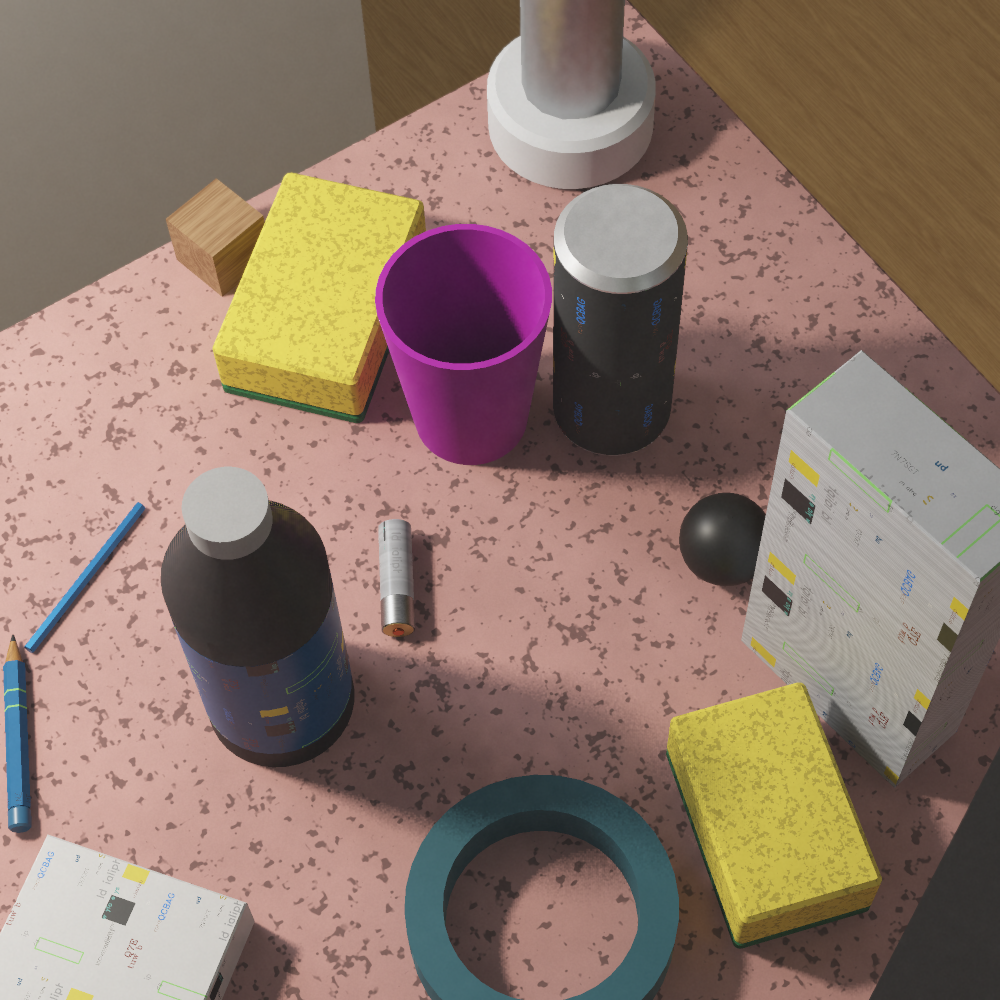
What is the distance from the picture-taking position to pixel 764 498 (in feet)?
2.909

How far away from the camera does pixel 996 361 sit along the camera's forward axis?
1895 mm

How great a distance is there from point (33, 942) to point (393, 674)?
0.597ft

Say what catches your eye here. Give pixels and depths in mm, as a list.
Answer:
- cup [466,321]: 891 mm

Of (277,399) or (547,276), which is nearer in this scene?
(547,276)

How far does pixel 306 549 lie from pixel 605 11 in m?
0.305

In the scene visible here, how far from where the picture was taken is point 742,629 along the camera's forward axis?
0.856m

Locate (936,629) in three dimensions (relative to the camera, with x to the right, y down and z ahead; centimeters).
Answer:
(15.2, 4.5, 70.2)

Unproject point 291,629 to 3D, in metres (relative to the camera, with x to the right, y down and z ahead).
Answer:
(-0.076, 0.047, 0.730)

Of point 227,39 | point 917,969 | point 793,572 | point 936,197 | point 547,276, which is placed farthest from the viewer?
point 936,197

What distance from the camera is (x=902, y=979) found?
0.526 metres

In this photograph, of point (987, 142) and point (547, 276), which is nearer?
point (547, 276)

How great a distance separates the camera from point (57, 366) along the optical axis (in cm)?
92.8

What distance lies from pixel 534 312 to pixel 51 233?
2.154ft

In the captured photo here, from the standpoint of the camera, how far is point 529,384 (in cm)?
85.5

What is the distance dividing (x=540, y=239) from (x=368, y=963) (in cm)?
35.5

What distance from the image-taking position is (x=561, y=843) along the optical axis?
2.663ft

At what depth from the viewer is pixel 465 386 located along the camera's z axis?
82.4 cm
